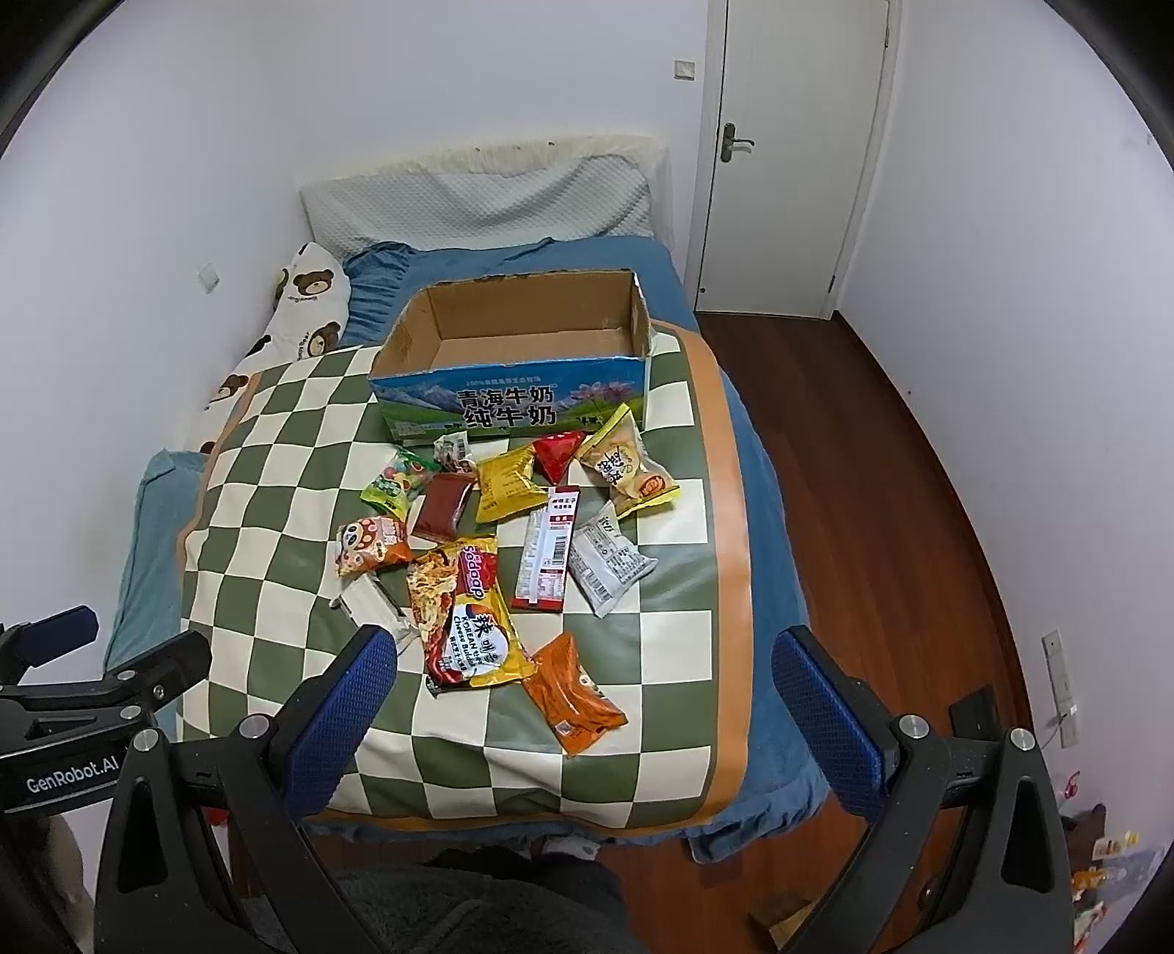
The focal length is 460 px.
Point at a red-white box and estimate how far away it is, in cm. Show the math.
Location: (551, 551)
Opposite edges: (536, 610), (554, 488)
Size in the image = sqrt((554 - 536)**2 + (610 - 488)**2) = 123 px
Actual size ~ 13.1 cm
Depth = focal length * actual size / size in the image = 460 * 13.1 / 123 = 49.0 cm
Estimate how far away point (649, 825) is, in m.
0.439
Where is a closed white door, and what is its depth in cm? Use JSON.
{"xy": [793, 153], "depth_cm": 133.5}
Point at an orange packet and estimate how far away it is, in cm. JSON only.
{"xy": [577, 694], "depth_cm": 39.9}
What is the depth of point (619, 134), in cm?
131.1
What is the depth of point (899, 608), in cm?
117.7
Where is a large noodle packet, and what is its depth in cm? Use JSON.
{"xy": [469, 613], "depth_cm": 43.5}
